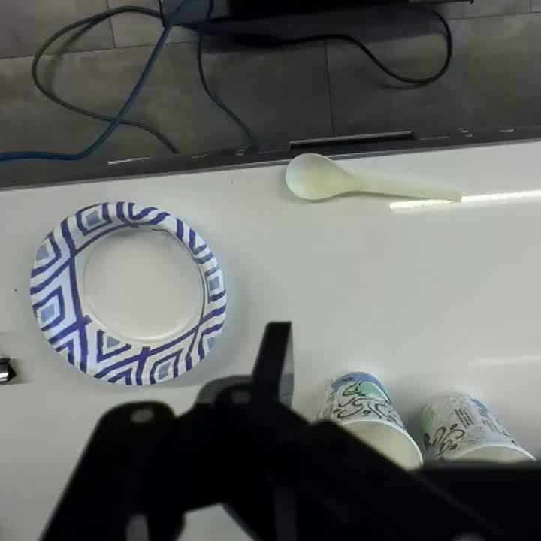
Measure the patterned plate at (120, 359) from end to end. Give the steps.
True span ≈ 15.4 cm
Endpoints: (31, 293), (225, 293)
Span in the image = 225 - 31 = 194 px
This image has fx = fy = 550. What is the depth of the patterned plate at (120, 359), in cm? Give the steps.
Distance = focal length * true span / span in the image = 550 * 15.4 / 194 = 43.7 cm
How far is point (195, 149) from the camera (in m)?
1.232
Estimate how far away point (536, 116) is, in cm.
122.2
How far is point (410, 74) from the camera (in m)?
1.195
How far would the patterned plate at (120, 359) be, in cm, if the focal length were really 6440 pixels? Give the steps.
Distance = focal length * true span / span in the image = 6440 * 15.4 / 194 = 511.2 cm
